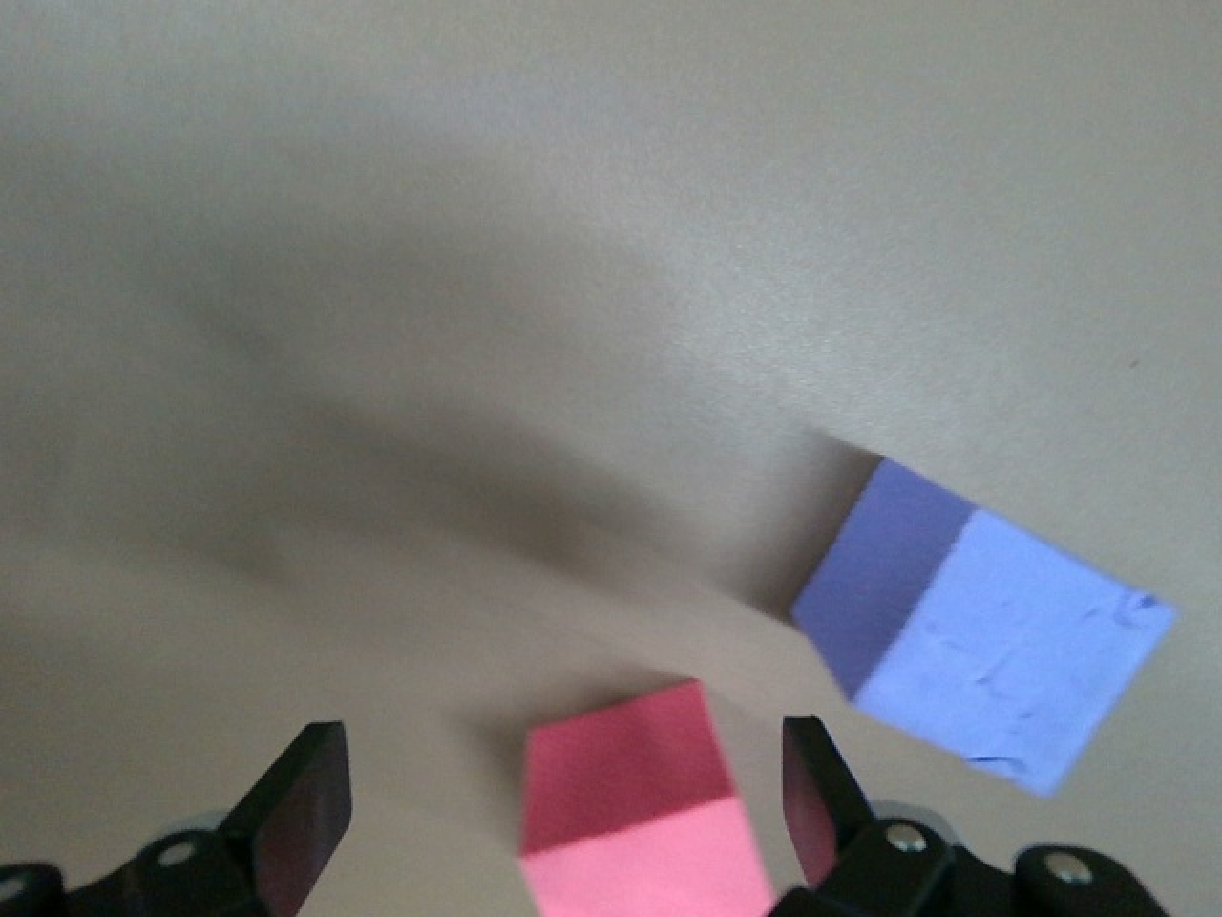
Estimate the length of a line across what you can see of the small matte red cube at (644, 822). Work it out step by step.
Physical span ≈ 5.9 cm
Edges: (522, 860), (738, 794)
Span in the image = sqrt((738 - 522)^2 + (860 - 794)^2) = 226 px
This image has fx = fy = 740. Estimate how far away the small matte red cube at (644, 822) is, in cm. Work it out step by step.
Depth = focal length * physical span / span in the image = 740 * 5.9 / 226 = 19.3 cm
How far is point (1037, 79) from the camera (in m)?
0.21
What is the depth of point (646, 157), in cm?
20.7
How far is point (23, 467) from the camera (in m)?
0.22
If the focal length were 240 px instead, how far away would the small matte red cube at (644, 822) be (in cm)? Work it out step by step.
Depth = focal length * physical span / span in the image = 240 * 5.9 / 226 = 6.3 cm
